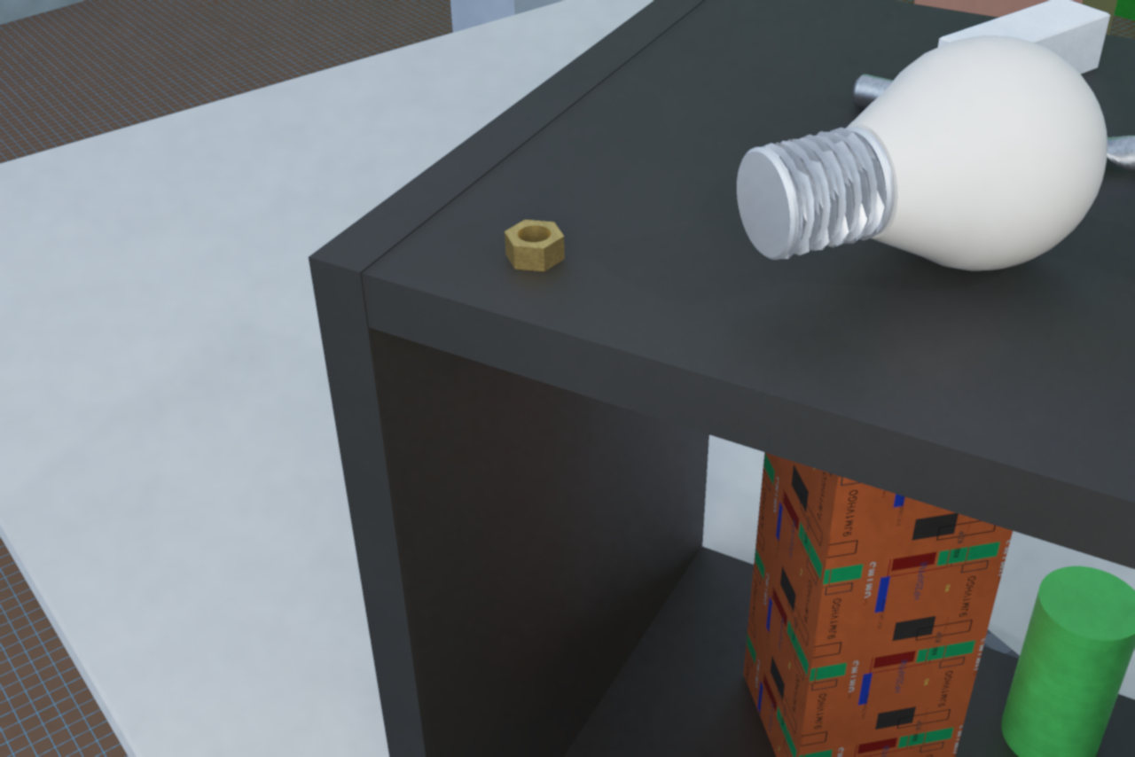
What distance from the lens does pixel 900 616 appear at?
474 mm

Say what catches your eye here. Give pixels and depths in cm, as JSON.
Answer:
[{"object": "bulb", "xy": [941, 163], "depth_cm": 27.4}, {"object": "cylinder", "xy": [1070, 664], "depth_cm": 50.2}]

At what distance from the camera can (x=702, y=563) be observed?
0.641 metres

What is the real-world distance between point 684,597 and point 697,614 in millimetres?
12

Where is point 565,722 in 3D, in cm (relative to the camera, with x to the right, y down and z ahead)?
(-0.1, 14.5, 53.9)

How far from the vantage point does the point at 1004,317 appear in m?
0.292

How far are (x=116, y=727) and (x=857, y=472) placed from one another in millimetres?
451

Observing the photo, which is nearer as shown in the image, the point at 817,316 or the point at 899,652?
the point at 817,316

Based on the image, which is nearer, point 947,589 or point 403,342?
point 403,342

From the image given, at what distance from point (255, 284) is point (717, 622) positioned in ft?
1.449

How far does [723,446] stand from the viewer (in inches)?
29.13

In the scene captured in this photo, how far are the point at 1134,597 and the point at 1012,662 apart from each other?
9.3 cm

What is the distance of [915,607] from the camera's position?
47.3 cm

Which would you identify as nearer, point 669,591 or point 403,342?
point 403,342

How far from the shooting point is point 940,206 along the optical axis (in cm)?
27.8

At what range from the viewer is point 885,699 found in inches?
19.79

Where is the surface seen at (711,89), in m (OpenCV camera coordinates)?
(0.044, -0.089, 0.395)

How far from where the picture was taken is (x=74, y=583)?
661 mm
